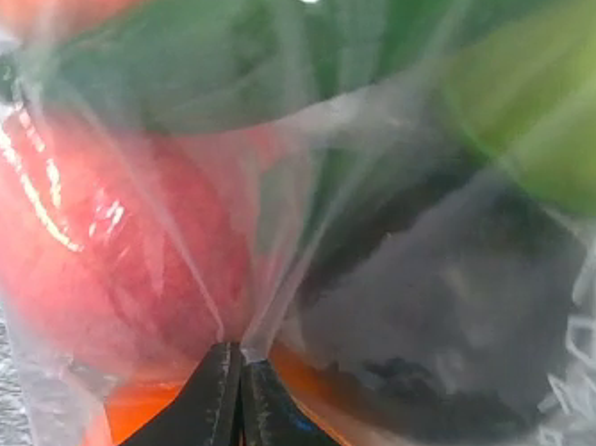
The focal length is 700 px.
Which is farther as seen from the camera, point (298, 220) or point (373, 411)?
point (373, 411)

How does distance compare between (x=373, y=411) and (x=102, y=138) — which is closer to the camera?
(x=102, y=138)

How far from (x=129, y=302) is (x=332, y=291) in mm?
57

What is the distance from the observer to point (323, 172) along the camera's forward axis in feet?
0.612

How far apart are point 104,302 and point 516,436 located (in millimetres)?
128

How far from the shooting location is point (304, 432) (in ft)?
0.307

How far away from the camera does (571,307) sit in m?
0.197

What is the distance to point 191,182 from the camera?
0.183 metres

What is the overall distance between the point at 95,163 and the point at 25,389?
86 millimetres

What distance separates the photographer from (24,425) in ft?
0.736

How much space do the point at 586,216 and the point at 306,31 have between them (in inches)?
3.47

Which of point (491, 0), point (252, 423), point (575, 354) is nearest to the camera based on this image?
point (252, 423)

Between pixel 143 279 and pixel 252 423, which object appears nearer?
pixel 252 423

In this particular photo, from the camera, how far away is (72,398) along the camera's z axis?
22.0 centimetres

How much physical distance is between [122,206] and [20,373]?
0.255 feet

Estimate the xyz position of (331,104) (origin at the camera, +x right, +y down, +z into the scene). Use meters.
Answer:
(0.008, -0.030, 0.185)

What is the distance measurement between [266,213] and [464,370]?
76 millimetres

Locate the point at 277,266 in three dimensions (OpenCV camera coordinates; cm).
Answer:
(-0.6, 1.2, 18.3)

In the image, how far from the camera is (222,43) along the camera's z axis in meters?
0.183

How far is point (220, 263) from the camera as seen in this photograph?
0.582 feet

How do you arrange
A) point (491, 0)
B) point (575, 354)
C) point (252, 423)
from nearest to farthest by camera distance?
point (252, 423) < point (491, 0) < point (575, 354)

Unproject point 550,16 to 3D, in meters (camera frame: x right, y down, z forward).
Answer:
(0.061, -0.050, 0.180)

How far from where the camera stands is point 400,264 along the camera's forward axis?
197 mm
